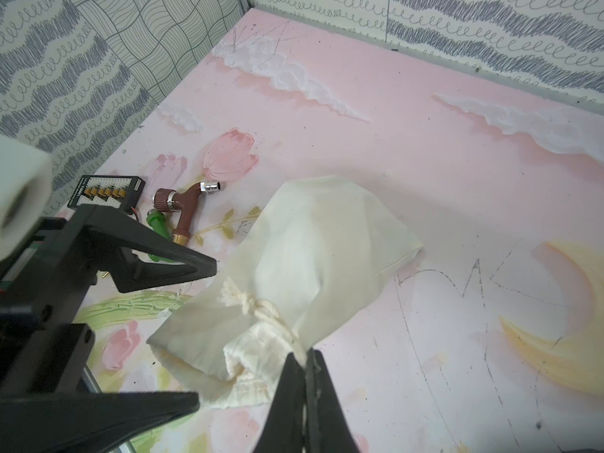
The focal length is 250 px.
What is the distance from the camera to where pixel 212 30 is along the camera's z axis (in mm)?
631

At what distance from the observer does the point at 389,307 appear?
0.323 metres

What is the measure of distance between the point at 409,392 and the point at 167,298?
0.350 metres

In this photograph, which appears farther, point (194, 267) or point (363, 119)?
point (363, 119)

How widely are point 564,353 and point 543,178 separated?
20.1 cm

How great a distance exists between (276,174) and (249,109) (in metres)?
0.161

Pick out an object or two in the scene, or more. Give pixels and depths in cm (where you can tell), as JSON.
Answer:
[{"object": "small black connector board", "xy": [105, 191], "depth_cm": 47.1}, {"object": "soil bag", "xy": [315, 242]}, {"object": "thin white cord", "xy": [256, 310]}, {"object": "brown pipe fitting", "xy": [181, 208], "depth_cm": 42.1}]

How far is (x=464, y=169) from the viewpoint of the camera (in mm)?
364

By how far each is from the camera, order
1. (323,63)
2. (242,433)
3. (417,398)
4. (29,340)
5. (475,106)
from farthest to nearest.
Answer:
(323,63) → (475,106) → (242,433) → (417,398) → (29,340)

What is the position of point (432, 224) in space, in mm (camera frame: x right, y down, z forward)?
(179, -3, 347)

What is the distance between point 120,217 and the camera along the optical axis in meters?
0.163

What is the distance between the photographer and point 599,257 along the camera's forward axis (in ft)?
0.966

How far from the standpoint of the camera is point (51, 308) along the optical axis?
0.127 metres

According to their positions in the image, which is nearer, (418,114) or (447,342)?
(447,342)

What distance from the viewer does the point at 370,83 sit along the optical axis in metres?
0.455

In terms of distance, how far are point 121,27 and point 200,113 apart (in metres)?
0.208

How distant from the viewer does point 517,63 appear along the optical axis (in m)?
0.395

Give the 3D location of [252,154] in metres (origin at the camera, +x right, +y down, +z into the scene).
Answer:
(-0.090, -0.122, 0.456)
